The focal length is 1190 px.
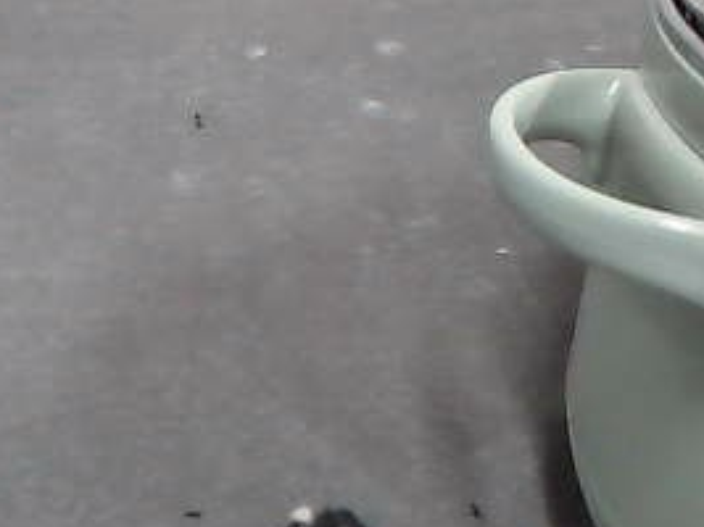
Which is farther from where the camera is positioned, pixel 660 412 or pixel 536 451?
pixel 536 451

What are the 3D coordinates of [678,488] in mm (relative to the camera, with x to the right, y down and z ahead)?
(63, 44, 231)

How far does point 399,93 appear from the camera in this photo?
530mm

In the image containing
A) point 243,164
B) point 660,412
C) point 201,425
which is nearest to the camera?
point 660,412

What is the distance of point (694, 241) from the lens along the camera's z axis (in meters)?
0.191

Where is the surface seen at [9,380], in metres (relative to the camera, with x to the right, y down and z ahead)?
(-0.099, 0.034, 0.342)

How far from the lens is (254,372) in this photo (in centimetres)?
35.0

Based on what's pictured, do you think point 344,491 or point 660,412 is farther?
point 344,491

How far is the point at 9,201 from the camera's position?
434 millimetres

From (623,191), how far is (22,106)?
33.7 cm

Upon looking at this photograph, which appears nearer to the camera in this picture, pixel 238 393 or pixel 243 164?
pixel 238 393

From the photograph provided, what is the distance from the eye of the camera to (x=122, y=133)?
486mm

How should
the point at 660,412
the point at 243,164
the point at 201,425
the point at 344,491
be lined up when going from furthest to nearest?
the point at 243,164 > the point at 201,425 > the point at 344,491 > the point at 660,412

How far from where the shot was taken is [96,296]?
1.252ft

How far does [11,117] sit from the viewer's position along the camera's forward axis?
49.7cm

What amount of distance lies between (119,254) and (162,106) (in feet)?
0.405

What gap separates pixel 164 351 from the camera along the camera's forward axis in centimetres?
35.7

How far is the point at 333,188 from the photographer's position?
17.76 inches

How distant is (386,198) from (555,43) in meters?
0.188

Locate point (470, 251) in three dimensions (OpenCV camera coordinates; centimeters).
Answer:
(4.1, -0.4, 41.5)

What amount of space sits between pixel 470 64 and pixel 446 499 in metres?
0.301

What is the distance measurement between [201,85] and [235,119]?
3.9 centimetres

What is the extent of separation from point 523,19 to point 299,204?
0.752 feet
